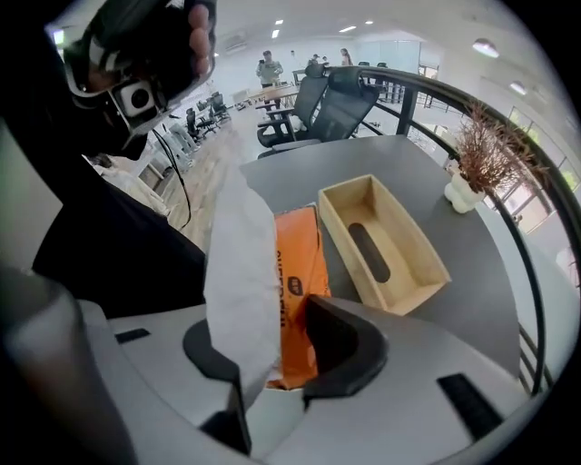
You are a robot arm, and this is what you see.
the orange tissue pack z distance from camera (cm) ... 10
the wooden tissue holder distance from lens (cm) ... 20
